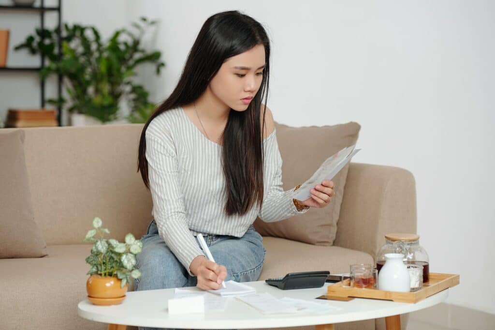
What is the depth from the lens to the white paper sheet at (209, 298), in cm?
340.7
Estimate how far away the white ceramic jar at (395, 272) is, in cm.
340.8
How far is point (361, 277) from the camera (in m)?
3.468
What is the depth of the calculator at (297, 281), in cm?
354.2
